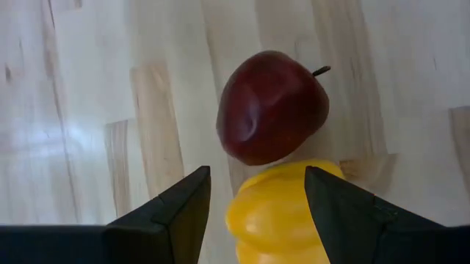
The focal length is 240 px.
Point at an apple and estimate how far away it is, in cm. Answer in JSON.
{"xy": [275, 102], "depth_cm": 13.3}
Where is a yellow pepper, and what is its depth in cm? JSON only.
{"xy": [268, 217], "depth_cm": 13.4}
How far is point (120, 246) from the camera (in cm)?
3.9
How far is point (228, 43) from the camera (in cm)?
20.6
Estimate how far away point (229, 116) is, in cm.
15.1
